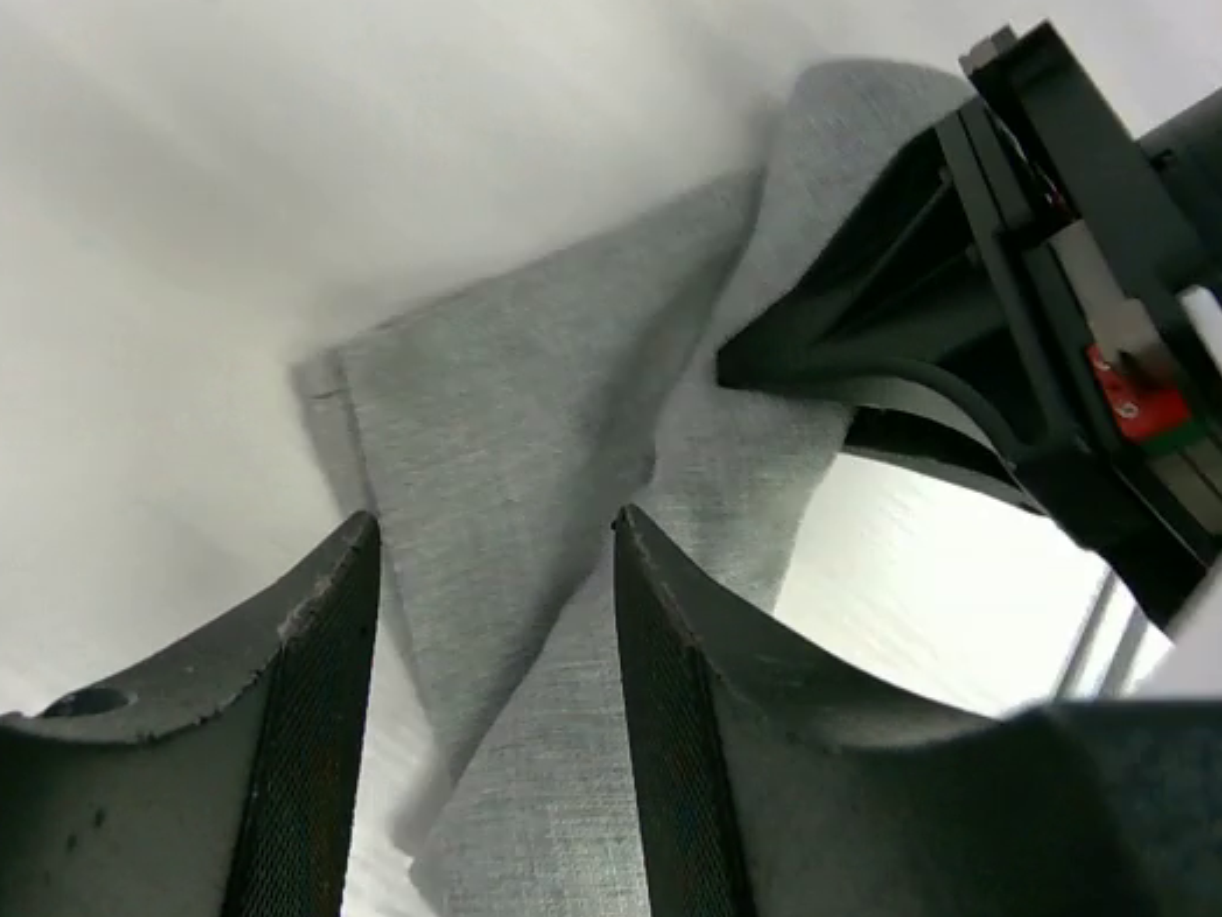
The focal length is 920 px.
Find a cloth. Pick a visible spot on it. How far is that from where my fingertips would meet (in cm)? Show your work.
Where the fingertips would meet: at (490, 527), depth ≈ 14.9 cm
Cloth: at (495, 421), depth ≈ 23.3 cm
Forward = object depth − fingertip depth = 23.3 − 14.9 = 8.4 cm
Right of the fingertips ≈ 0.0 cm
Down from the fingertips ≈ -1.7 cm
Straight-line distance = √(forward² + right² + down²) = √(8.4² + 0.0² + (-1.7)²) = 8.6 cm
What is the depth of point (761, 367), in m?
0.22
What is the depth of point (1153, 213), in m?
0.13
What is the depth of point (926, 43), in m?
0.30
